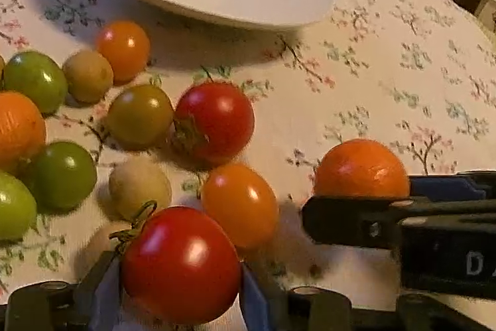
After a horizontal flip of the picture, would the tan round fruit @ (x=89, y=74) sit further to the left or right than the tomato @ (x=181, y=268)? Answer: Right.
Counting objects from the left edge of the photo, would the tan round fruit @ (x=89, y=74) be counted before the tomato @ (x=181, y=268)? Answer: Yes.
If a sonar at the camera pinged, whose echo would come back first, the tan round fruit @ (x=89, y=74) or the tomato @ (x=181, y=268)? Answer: The tomato.
